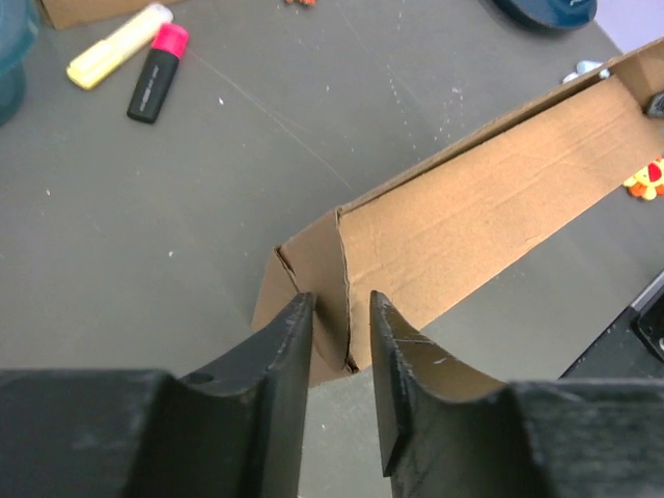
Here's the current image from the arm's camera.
1. In the picture, does the lid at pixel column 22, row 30 sit to the left or to the right of the jaws of the gripper?
left
2. Tell me if the fingertips are on the left or right side of the box at pixel column 422, row 241 as seen in the image.
left
3. What depth direction, closer to the camera or farther from it, takes the box at pixel column 422, row 241 to the lid?
farther
4. To put the box at pixel column 422, row 241 at the lid, which way in the frame must it move? Answer with up or down.
up
